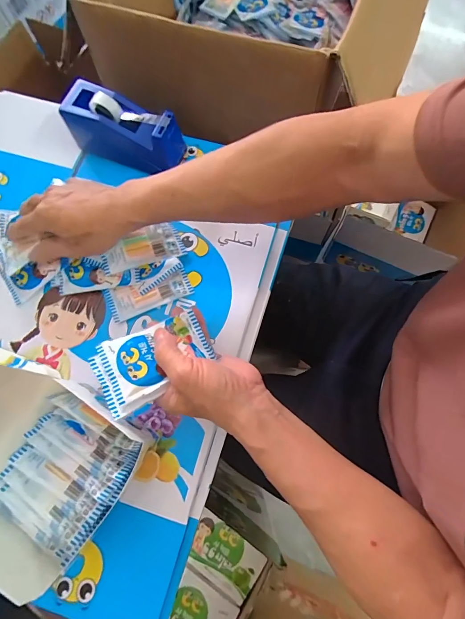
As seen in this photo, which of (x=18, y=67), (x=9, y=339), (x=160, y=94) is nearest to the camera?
(x=9, y=339)

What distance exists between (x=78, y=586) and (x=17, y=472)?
0.426ft

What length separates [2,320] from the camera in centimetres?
41.4

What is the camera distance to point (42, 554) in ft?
1.009

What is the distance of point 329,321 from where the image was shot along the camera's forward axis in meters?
0.505

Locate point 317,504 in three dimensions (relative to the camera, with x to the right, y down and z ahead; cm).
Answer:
(7.0, 16.2, 27.3)

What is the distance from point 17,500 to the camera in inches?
12.62

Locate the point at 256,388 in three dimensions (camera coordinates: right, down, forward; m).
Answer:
(0.023, 0.075, 0.309)

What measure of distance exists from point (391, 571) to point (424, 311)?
0.211m

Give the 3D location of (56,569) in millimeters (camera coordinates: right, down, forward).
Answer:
(-159, 236, 298)

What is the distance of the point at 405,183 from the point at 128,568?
0.439m

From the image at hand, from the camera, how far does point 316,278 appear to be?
1.667ft

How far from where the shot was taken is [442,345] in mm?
279

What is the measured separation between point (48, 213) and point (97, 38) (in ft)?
0.861

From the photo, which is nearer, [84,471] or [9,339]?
[84,471]

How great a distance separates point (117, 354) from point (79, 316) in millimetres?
129

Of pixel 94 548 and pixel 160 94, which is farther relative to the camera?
pixel 160 94

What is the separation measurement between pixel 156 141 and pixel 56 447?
0.375 meters

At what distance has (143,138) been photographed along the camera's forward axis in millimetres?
425

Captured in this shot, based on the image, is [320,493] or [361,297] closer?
[320,493]

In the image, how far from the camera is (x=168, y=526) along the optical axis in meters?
0.343

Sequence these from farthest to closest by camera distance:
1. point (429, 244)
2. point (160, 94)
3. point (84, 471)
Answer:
point (429, 244) > point (160, 94) > point (84, 471)

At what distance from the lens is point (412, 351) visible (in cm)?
31.2
